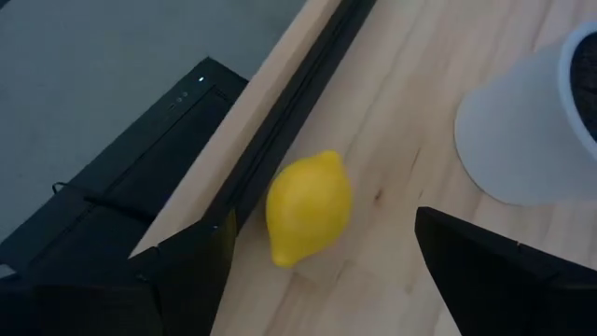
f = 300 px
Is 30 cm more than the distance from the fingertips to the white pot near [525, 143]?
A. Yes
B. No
A.
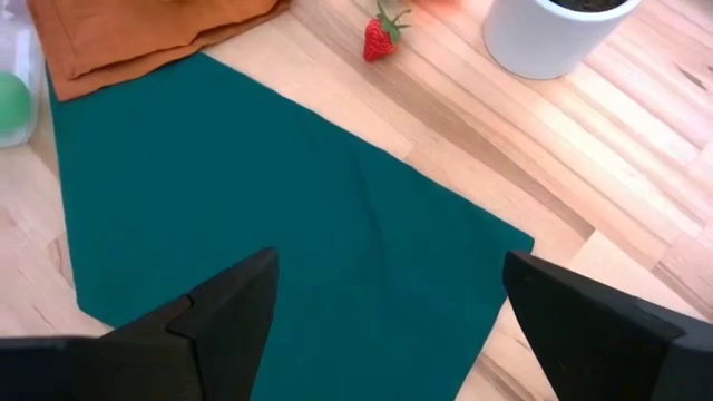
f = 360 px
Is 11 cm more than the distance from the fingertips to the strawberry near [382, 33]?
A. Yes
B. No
B.
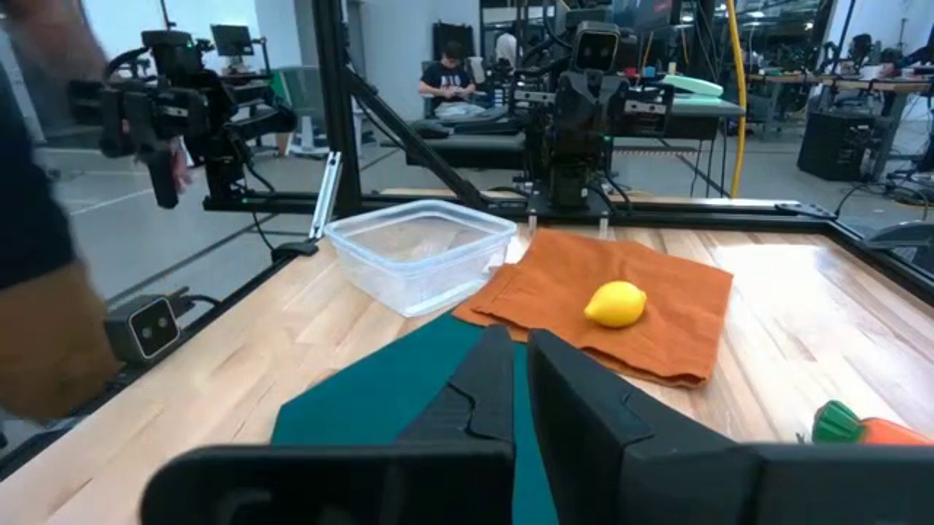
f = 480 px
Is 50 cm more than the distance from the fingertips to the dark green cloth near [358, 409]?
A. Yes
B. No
A.
